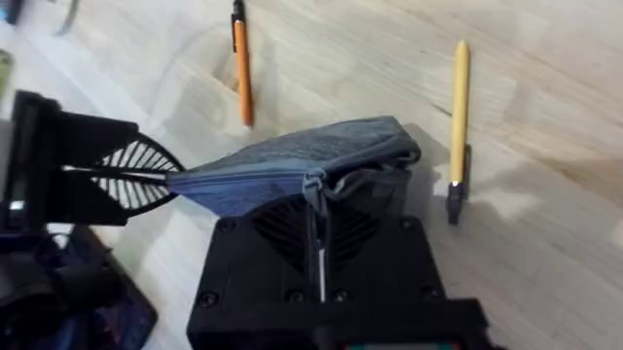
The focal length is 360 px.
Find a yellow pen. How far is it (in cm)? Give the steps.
Pixel: (458, 127)
Edges: (455, 224), (466, 40)
Size in pixels = √((466 - 455)² + (224 - 40)²) = 184 px
Physical size ≈ 14.6 cm
Distance = focal length × physical size / size in pixels = 360 × 14.6 / 184 = 28.6 cm
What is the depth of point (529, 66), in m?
0.267
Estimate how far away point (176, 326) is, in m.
0.429
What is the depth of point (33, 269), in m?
0.399
